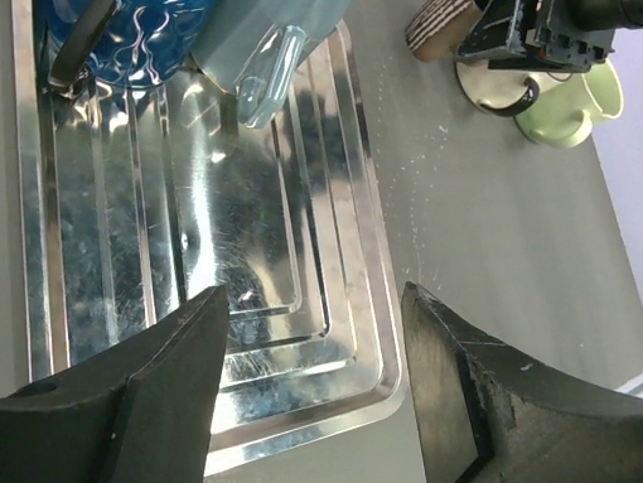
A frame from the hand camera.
So how much further back is point (290, 192) than point (487, 445), then (metres)? Answer in JSON.

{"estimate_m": 0.292}

Checking: how far is point (419, 352) from my camera right now (metres)? Answer in JSON.

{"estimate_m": 0.126}

Which sits further from the lens, point (464, 474) or point (301, 34)? Answer in JSON.

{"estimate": "point (301, 34)"}

i need the depth for point (38, 395)
(in metres) Answer in JSON.

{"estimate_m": 0.069}

Camera-to-point (523, 276) range (metres)? Answer in JSON.

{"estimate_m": 0.521}

If you measured straight from point (487, 445) to point (464, 474) with a ruler, what would you get (metres)? Answer in JSON.

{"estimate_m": 0.015}

